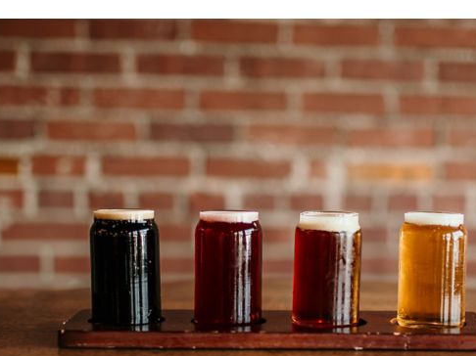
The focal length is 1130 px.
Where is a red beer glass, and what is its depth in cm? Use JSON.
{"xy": [326, 270], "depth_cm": 93.3}
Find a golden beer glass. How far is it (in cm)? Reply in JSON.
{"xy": [432, 270], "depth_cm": 94.1}
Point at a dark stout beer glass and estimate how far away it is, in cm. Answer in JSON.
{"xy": [124, 267], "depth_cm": 92.6}
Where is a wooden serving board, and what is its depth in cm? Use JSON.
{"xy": [340, 337], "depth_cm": 90.4}
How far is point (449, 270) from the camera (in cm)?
94.0
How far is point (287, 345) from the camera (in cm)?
90.2
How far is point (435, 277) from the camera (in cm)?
94.1
